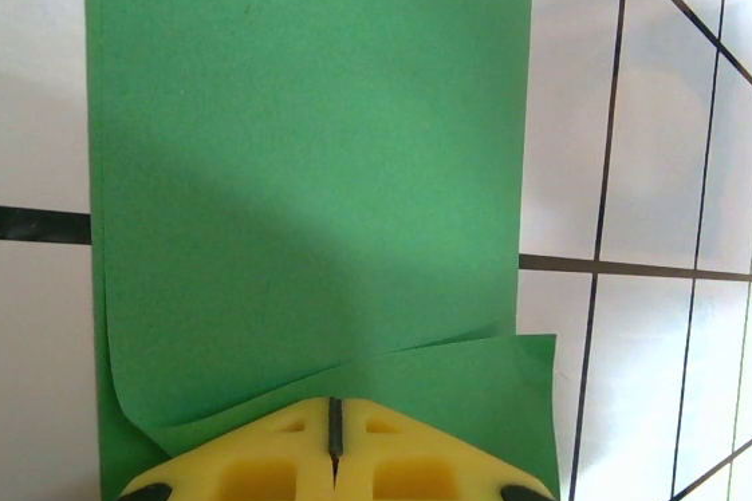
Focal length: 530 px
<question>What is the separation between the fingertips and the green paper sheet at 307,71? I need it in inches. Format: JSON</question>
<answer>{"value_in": 2.4}</answer>
